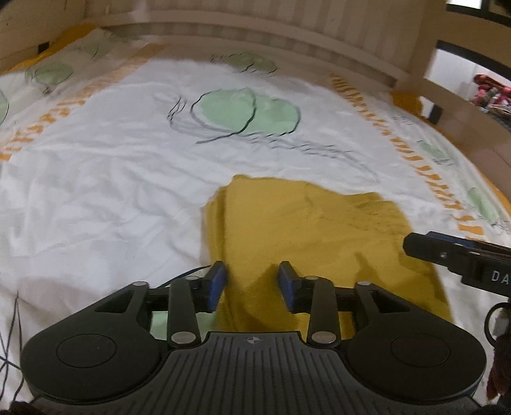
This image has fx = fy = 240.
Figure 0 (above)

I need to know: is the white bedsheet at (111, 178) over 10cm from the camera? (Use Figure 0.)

Yes

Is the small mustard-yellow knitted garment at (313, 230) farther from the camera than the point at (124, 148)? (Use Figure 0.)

No

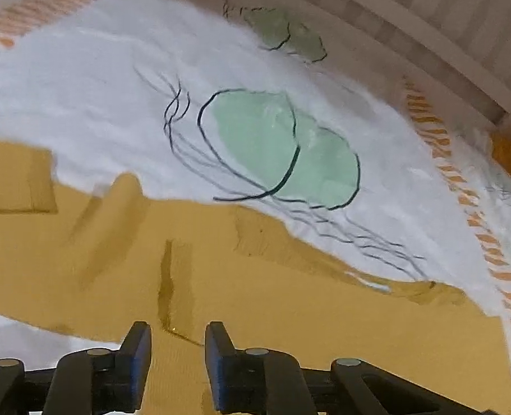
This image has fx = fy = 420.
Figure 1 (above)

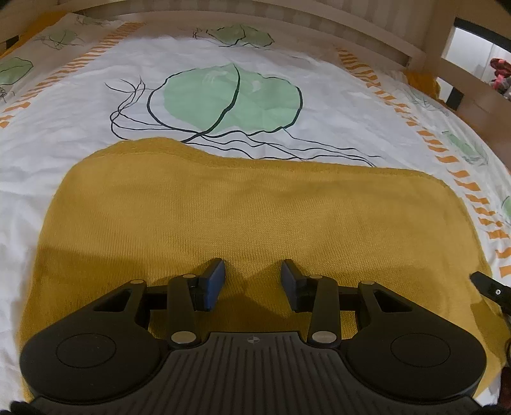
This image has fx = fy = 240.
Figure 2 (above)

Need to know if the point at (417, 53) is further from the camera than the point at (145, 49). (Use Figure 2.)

Yes

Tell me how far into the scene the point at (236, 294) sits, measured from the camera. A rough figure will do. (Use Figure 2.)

Looking through the camera, the point at (236, 294) is about 13cm away.

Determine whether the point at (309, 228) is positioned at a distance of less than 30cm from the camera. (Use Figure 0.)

Yes

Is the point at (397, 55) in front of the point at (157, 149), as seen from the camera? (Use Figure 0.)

No

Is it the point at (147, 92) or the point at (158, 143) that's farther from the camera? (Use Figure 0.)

Looking at the point at (147, 92) and the point at (158, 143), the one further back is the point at (147, 92).

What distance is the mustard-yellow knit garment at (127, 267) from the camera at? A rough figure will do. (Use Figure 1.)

The range from the camera to the mustard-yellow knit garment at (127, 267) is 27cm.

